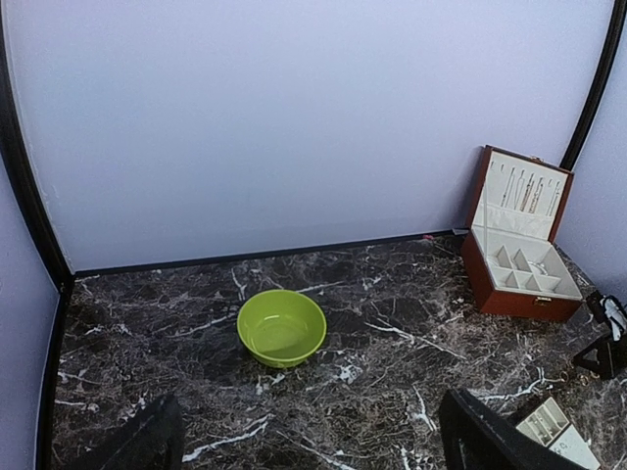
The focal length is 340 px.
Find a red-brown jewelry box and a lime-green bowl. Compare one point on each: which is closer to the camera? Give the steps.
Red-brown jewelry box: at (519, 276), depth ≈ 56.7 cm
Lime-green bowl: at (281, 323), depth ≈ 45.9 cm
Depths: 45.9 < 56.7
Closer: lime-green bowl
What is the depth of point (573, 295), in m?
0.512
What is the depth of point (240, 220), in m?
0.556
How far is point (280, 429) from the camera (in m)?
0.352
